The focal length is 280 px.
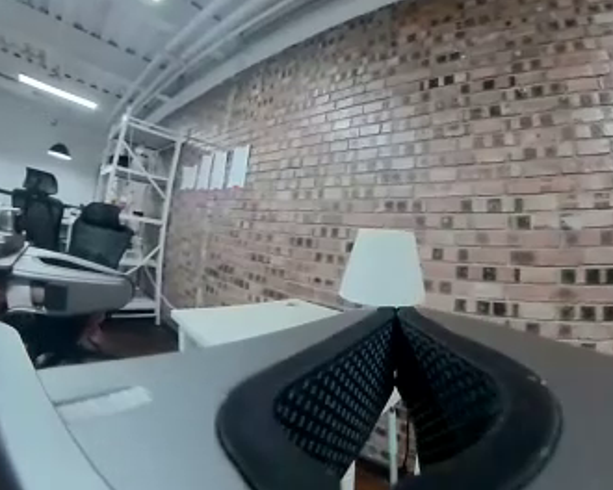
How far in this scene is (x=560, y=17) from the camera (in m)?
0.537

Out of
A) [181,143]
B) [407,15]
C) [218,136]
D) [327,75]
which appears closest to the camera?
[407,15]

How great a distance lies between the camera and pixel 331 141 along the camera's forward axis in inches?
53.60

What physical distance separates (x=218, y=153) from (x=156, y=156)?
5.089 feet

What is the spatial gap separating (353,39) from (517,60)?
0.946 metres

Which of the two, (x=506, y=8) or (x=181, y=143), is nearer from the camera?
(x=506, y=8)

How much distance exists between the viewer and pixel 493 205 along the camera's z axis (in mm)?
812

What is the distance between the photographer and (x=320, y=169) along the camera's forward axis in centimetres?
140.8

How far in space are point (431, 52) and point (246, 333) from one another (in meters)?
1.341

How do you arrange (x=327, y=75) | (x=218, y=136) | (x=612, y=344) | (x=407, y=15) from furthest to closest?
1. (x=218, y=136)
2. (x=327, y=75)
3. (x=407, y=15)
4. (x=612, y=344)

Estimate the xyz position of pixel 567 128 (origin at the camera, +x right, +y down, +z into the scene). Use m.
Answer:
(0.843, -0.345, 0.601)

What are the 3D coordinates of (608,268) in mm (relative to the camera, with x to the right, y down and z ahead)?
(873, 139, 551)

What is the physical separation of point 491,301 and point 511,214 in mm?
310

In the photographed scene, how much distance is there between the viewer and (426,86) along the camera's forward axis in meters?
0.982

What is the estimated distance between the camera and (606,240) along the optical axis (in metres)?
0.550

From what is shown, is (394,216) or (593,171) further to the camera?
(394,216)

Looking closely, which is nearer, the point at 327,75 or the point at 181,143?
the point at 327,75

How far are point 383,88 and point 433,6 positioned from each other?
0.514 metres

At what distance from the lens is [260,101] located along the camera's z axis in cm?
188.0

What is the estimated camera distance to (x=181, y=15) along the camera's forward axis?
2252mm

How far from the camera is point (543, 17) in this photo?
58.7 cm

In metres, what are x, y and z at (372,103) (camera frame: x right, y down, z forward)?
(0.287, -0.666, 1.185)

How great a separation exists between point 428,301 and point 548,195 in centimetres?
57.8
